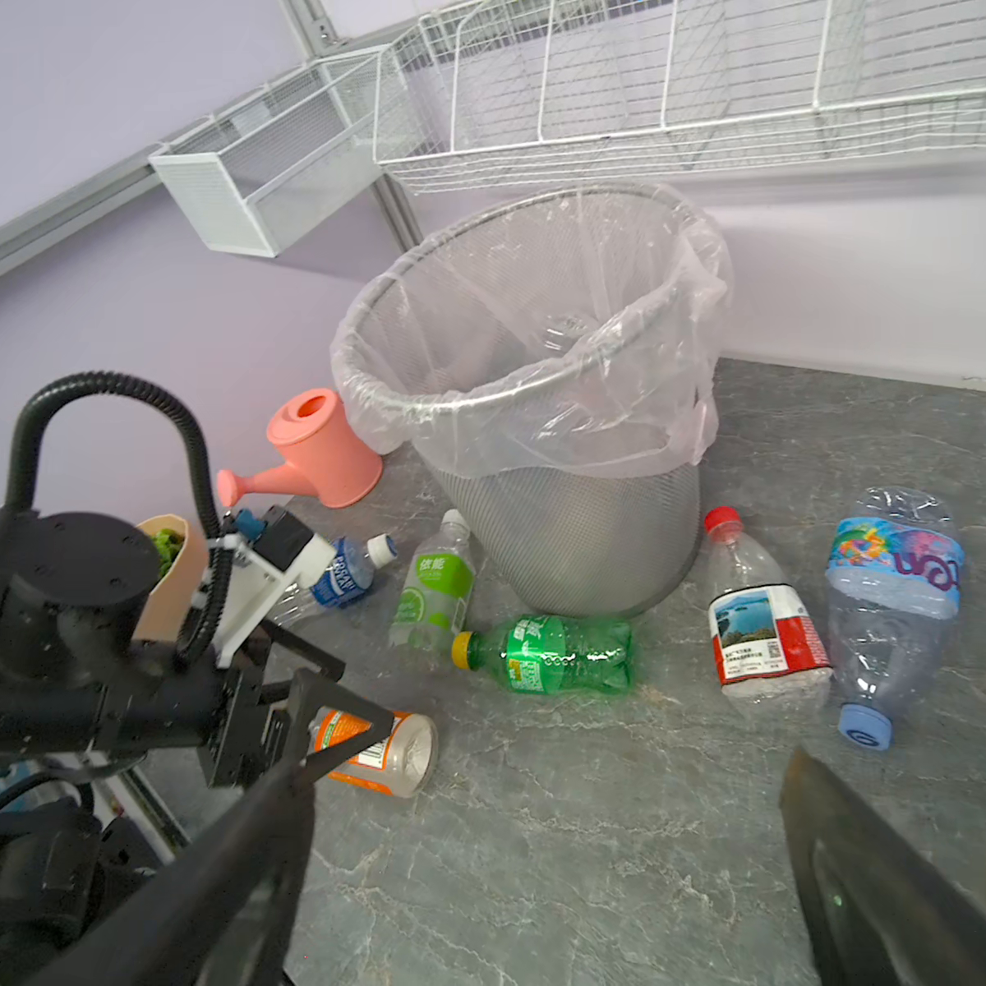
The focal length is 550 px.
To bring the tool in line with the colourful label seen at (x=875, y=542), nudge it right.
Looking down the gripper's axis, the fingertips are behind the green bottle seen at (x=546, y=655) by 28.0 centimetres.
In this image, the depth of the colourful label seen at (x=875, y=542) is roughly 43.7 centimetres.
